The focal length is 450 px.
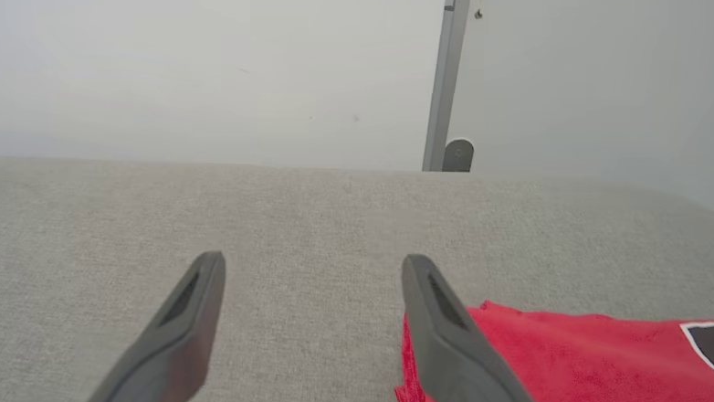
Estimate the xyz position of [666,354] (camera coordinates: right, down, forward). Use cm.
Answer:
(15.7, 7.9, 24.5)

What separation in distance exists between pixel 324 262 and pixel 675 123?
652mm

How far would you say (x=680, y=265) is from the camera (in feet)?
1.16

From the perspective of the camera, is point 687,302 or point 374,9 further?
point 374,9

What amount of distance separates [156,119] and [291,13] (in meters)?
0.26

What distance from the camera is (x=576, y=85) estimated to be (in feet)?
2.23

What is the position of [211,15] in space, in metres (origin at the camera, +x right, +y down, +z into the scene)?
(-0.187, -0.239, 0.554)

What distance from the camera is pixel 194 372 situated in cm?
8.3

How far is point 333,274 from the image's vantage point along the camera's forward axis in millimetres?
311

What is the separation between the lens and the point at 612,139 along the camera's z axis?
728 millimetres

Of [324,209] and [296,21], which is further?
[296,21]

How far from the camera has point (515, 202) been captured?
0.41 metres

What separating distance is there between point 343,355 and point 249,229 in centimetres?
13.0

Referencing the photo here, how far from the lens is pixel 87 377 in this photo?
238 millimetres

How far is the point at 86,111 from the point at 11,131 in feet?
0.48

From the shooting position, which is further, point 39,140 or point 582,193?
point 39,140

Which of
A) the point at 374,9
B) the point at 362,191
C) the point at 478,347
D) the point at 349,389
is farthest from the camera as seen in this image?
the point at 374,9

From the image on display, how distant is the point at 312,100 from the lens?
0.62 meters

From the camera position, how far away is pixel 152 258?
31.3 cm

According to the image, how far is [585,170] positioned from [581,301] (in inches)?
20.27

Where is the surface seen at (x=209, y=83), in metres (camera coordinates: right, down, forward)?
(-0.207, -0.164, 0.609)

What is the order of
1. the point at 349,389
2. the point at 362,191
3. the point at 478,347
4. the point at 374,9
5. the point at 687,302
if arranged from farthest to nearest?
the point at 374,9, the point at 362,191, the point at 687,302, the point at 349,389, the point at 478,347

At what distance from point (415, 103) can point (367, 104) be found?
65 millimetres
